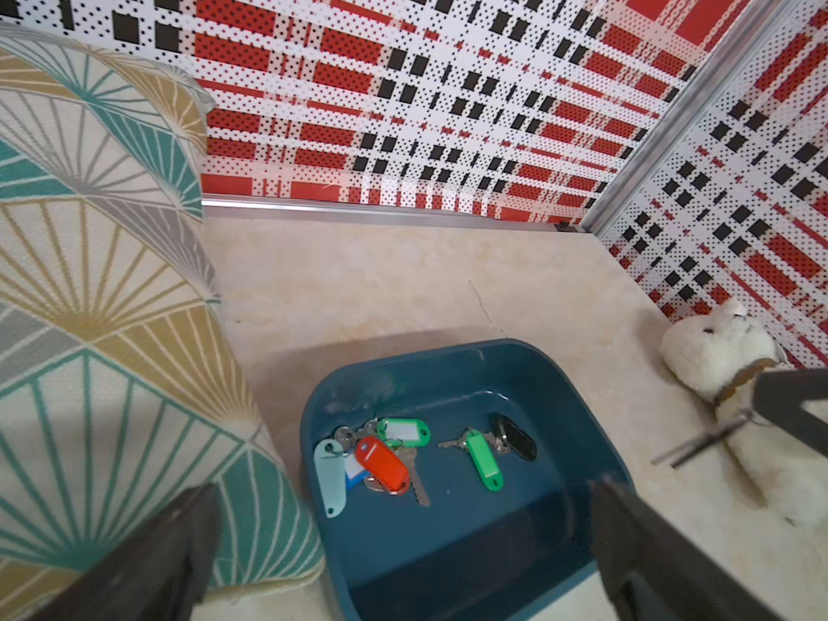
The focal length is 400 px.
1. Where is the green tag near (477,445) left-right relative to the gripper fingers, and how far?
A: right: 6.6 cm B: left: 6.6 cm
A
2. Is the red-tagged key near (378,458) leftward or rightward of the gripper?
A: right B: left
B
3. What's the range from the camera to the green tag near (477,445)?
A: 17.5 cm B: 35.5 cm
B
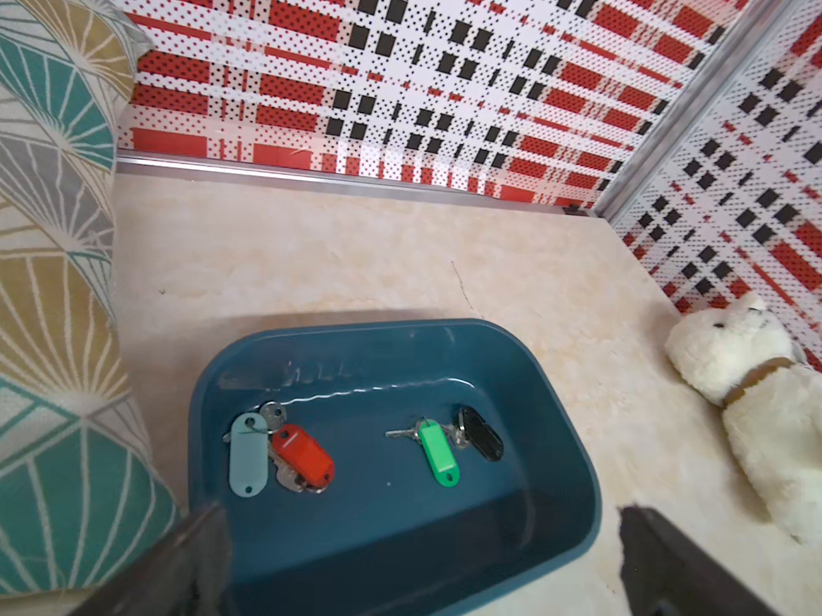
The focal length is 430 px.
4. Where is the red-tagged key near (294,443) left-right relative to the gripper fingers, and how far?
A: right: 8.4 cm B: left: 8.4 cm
B
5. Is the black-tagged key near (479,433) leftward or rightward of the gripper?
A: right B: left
A
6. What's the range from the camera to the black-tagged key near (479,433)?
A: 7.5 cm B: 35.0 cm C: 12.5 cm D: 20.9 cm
B
